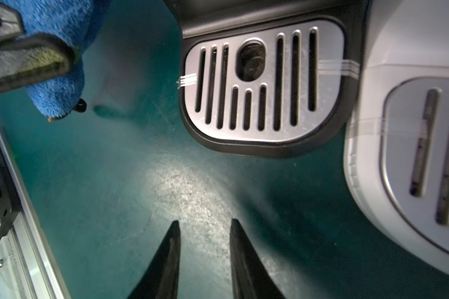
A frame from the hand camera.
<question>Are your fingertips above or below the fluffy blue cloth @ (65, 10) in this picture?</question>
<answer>below</answer>
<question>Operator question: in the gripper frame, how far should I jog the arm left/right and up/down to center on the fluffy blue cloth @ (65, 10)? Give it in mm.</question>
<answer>79 left; 104 up</answer>
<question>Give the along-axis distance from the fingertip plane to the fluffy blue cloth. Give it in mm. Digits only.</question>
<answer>59</answer>
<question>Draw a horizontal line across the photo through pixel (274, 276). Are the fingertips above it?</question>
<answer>yes</answer>
